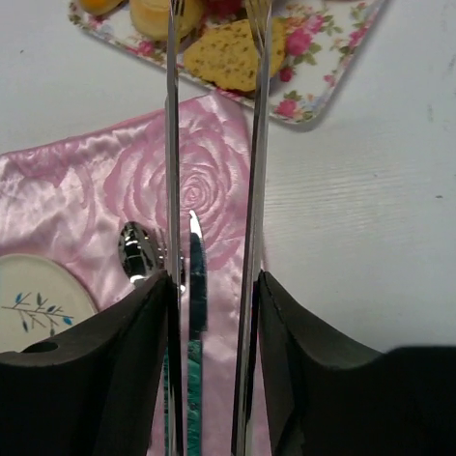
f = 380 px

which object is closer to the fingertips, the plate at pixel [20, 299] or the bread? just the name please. the bread
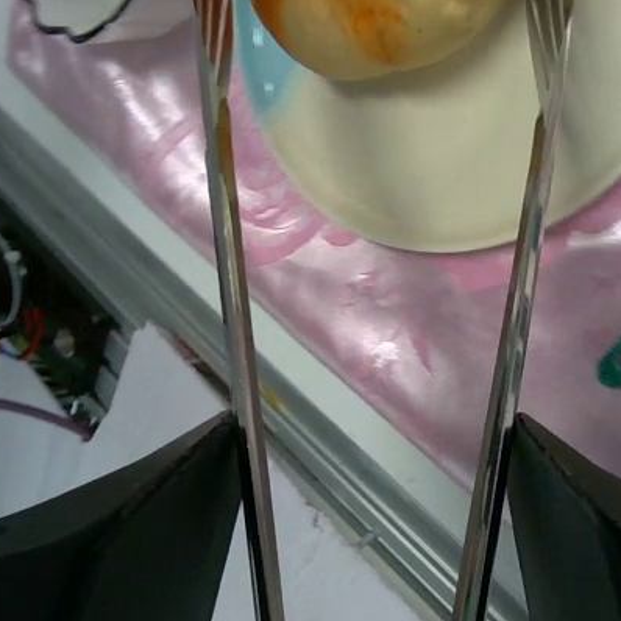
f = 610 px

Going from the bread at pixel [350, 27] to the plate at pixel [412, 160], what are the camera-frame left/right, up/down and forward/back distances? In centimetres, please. right by 2.1 centimeters, down by 2.9 centimeters, forward by 4.4 centimeters
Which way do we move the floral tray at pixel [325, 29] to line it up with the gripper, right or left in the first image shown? left
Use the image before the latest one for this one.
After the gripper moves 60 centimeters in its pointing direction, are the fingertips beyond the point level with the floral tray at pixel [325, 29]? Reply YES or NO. YES
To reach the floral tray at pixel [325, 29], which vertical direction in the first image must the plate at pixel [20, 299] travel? up
